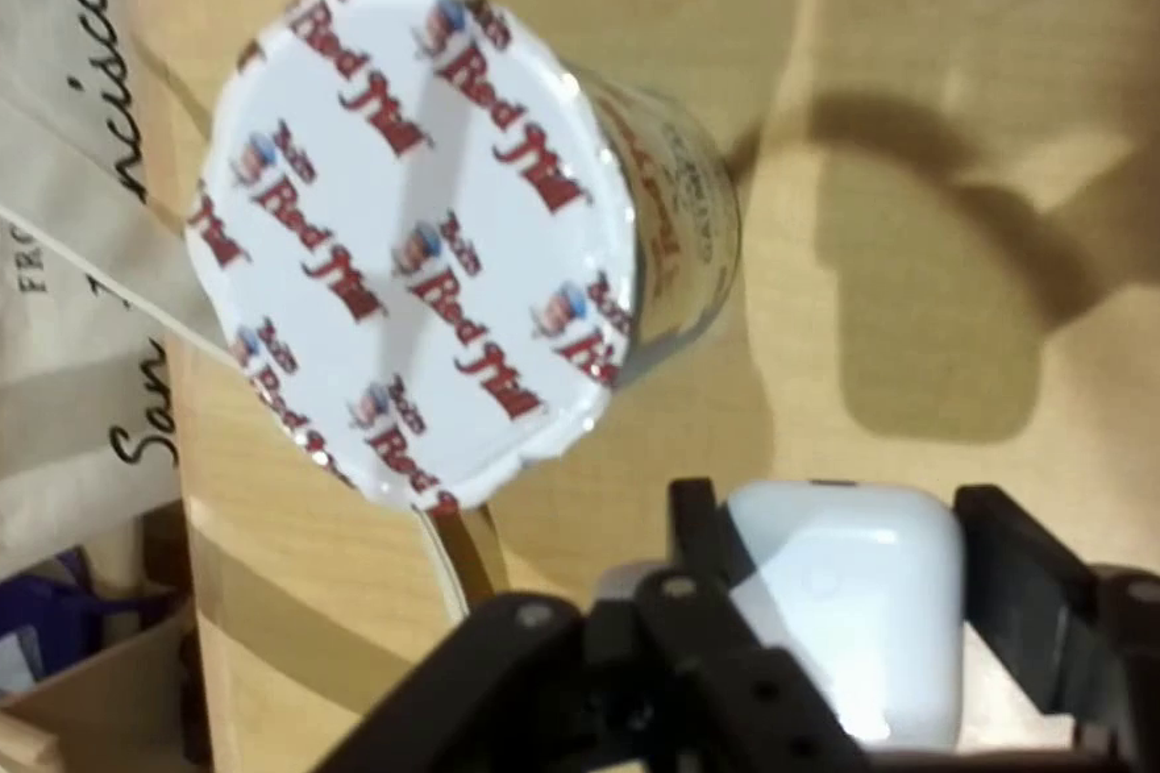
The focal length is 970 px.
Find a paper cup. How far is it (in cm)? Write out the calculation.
Location: (462, 227)
Edges: (271, 26), (605, 406)
Apparent span = √((605 - 271)² + (406 - 26)²) = 506 px
Actual span ≈ 9.0 cm
Depth = focal length · actual span / apparent span = 970 · 9.0 / 506 = 17.3 cm
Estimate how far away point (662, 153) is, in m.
0.191
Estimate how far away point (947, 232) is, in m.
0.215
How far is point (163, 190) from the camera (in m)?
0.309
